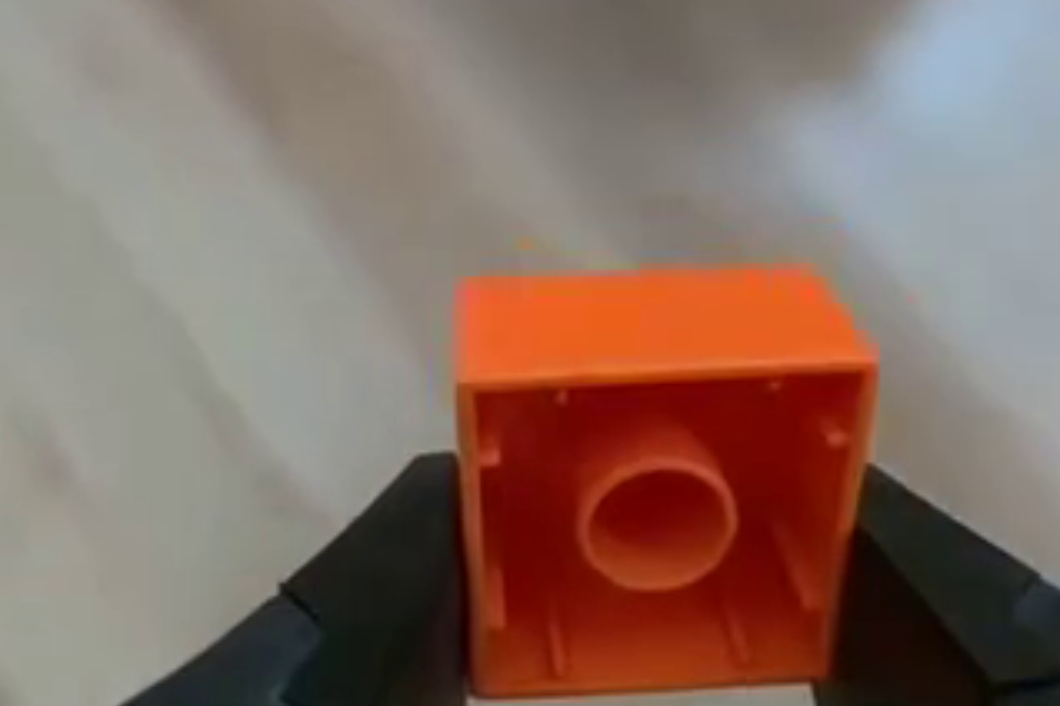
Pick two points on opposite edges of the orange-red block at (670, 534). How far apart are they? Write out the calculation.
Physical size ≈ 3.6 cm
Endpoints: (662, 270), (676, 690)
Apparent size = sqrt((676 - 662)^2 + (690 - 270)^2) = 420 px
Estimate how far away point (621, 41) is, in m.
0.217
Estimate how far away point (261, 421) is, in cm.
24.1
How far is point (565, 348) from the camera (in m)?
0.086
